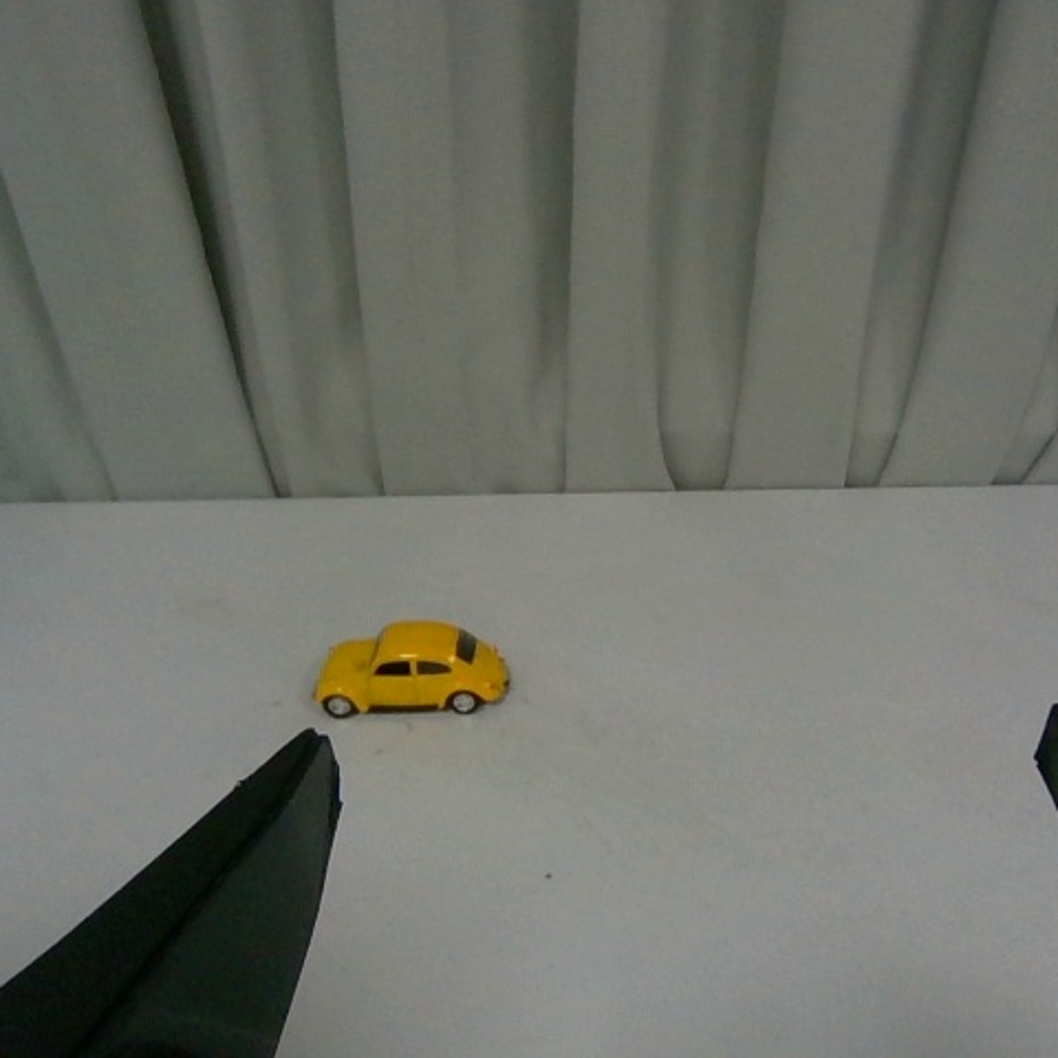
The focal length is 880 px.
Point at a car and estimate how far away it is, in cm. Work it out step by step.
Location: (419, 662)
Edge pixels: (321, 671), (506, 665)
Size in pixels = √((506 − 321)² + (671 − 665)²) = 185 px
Physical size ≈ 9.7 cm
Distance = focal length × physical size / size in pixels = 880 × 9.7 / 185 = 46.1 cm
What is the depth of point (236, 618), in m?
0.573
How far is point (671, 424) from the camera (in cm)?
59.6
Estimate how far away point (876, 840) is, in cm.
39.6
